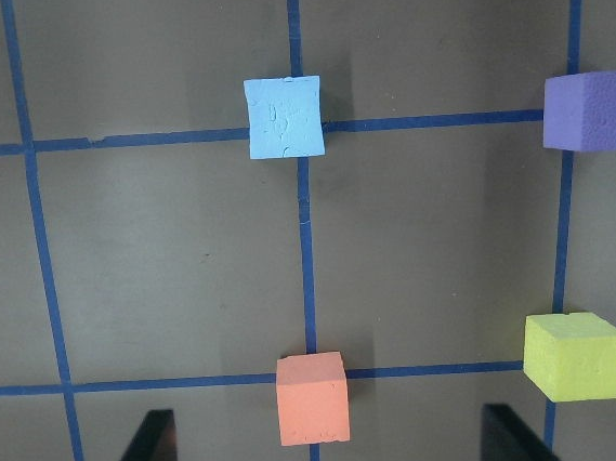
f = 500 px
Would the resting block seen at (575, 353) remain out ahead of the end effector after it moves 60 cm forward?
no

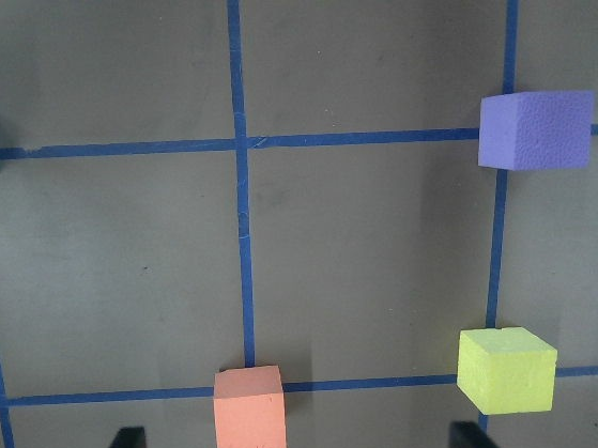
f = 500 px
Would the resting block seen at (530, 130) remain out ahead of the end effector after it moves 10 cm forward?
yes

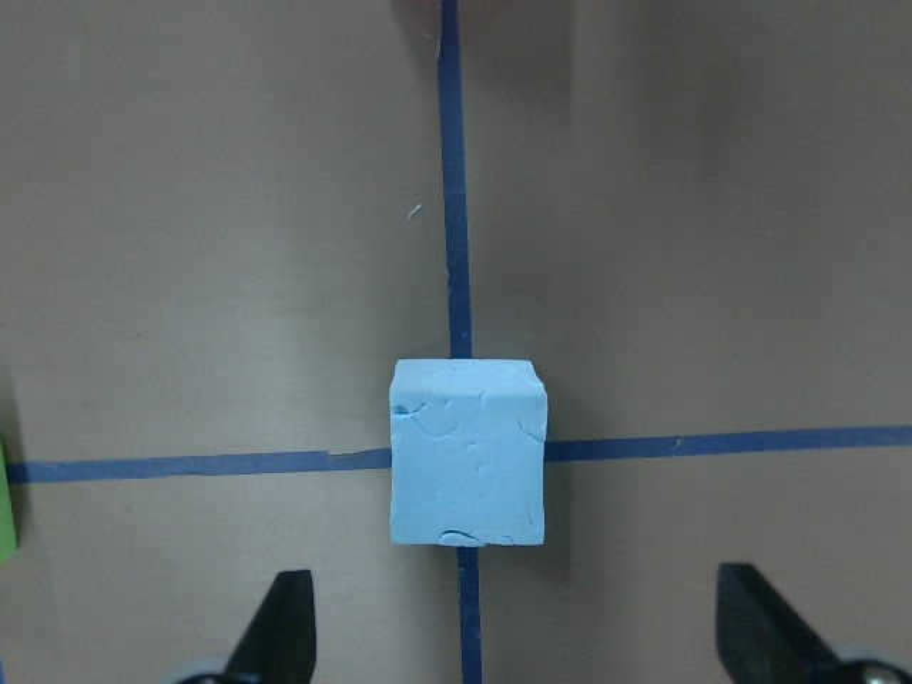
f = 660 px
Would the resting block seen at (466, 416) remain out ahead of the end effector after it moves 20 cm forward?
no

